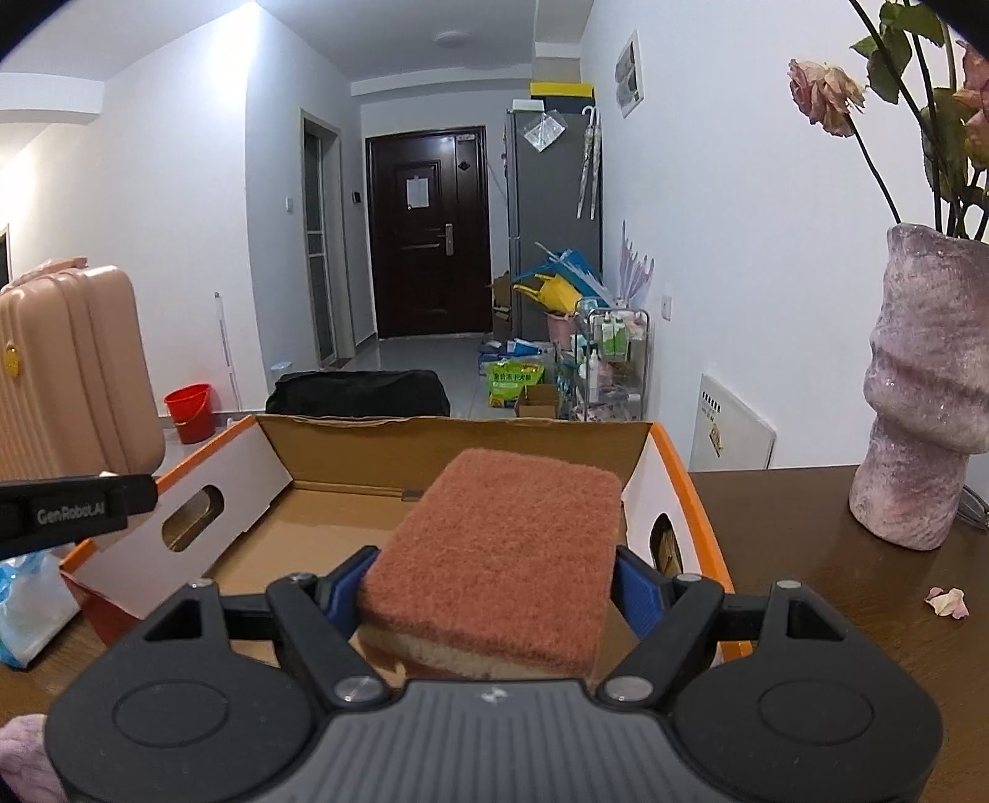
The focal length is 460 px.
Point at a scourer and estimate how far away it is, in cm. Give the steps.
Position in the image: (504, 553)
Endpoints: (378, 554), (613, 575)
Size in pixels = sqrt((613 - 378)^2 + (575 - 554)^2) = 236 px
True size ≈ 6.4 cm
Depth = focal length * true size / size in pixels = 460 * 6.4 / 236 = 12.5 cm
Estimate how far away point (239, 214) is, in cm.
200.6
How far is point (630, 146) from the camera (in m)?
1.674
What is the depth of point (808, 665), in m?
0.052
